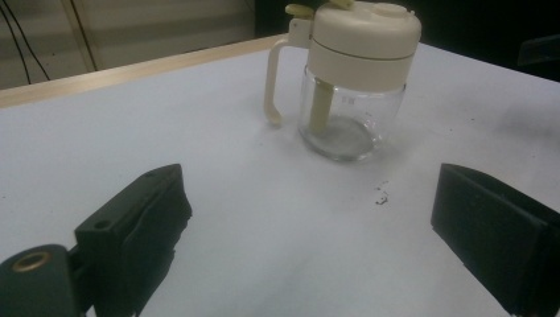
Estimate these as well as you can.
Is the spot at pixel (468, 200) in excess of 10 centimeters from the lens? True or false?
false
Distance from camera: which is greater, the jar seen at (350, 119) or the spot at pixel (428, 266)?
the jar seen at (350, 119)
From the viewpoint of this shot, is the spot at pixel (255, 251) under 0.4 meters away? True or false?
true
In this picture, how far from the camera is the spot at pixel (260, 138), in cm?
about 27.6 centimeters
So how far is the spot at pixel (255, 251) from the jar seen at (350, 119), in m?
about 0.124 meters
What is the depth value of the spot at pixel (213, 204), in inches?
about 8.2 inches
